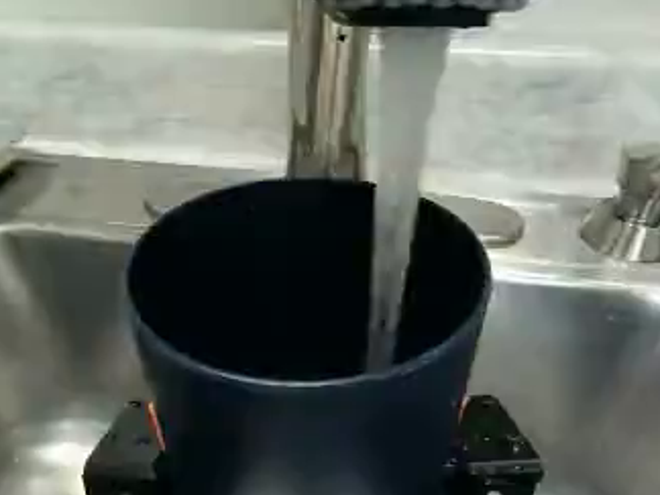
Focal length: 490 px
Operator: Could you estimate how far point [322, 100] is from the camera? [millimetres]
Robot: approximately 283 mm
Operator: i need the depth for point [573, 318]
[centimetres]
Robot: approximately 29.7 cm
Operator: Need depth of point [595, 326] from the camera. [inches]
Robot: approximately 11.7 in
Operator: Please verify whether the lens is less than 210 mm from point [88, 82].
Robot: no
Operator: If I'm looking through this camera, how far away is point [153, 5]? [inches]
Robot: approximately 15.1 in
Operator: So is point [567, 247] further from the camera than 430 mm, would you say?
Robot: no
